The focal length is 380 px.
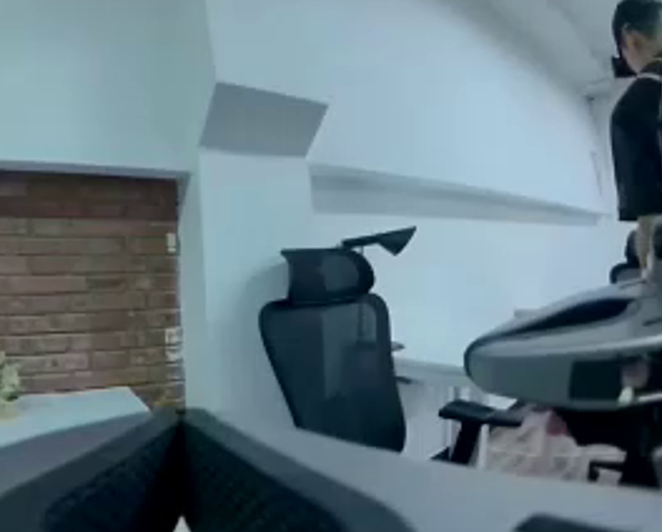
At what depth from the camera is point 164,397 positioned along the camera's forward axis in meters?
1.097

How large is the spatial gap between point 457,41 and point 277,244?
2107mm

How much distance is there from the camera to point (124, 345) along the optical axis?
101.6 cm

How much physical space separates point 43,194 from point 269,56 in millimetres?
805

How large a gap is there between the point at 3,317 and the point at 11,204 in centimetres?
33.6

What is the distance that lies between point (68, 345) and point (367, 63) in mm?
1671

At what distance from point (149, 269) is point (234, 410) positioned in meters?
0.503

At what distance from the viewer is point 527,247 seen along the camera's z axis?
2995 mm

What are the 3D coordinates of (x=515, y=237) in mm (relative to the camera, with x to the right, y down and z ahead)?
(1344, -186, 2849)

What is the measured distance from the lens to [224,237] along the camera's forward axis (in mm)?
1063

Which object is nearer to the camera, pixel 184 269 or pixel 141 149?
pixel 141 149

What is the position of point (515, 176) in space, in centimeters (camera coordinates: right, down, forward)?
(126.2, -56.2, 260.1)

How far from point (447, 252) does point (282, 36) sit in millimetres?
1490

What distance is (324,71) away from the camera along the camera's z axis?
1.177m

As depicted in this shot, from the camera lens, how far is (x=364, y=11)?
1729mm

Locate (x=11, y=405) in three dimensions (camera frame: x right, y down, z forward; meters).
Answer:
(-0.714, 0.364, 0.657)

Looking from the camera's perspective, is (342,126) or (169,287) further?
(342,126)

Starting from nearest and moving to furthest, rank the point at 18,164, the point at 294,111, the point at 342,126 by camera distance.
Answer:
the point at 18,164
the point at 294,111
the point at 342,126

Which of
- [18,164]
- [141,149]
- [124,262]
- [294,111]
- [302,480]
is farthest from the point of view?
[294,111]

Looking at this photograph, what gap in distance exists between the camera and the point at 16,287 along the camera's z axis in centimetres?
80.4

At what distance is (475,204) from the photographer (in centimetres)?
247.1

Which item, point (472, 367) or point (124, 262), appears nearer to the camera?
point (472, 367)

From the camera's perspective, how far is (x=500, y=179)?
241.6 cm
